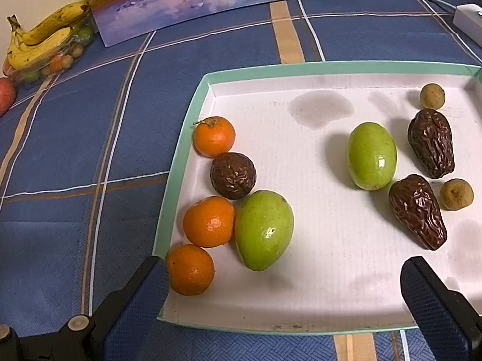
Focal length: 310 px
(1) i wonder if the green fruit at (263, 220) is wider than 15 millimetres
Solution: yes
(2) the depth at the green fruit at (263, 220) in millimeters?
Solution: 192
